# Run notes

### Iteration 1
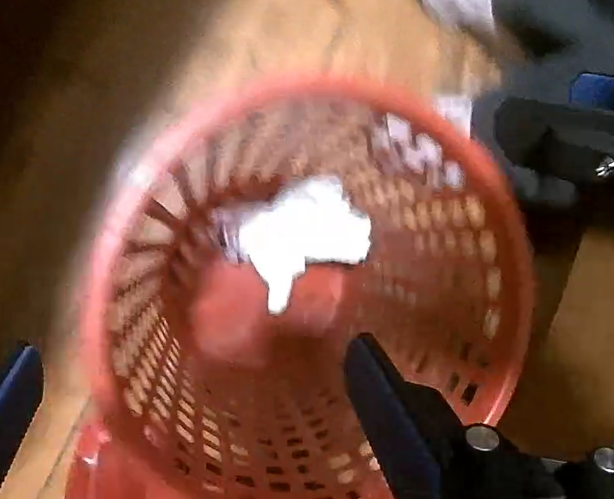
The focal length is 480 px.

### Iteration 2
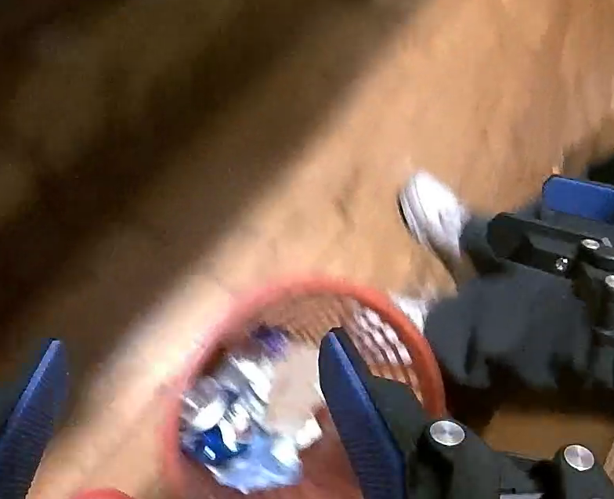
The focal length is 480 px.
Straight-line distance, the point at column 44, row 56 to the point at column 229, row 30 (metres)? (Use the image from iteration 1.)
approx 0.149 m
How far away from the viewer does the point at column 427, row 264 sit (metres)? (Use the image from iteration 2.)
About 0.781 m.
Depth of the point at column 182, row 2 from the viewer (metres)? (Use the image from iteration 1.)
Close to 0.339 m.
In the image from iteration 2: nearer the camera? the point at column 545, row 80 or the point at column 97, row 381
the point at column 97, row 381
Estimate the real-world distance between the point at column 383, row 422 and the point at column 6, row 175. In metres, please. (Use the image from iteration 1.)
That's roughly 0.329 m.
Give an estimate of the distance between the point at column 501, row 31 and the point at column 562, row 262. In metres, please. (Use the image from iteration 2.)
Somewhere around 1.089 m.
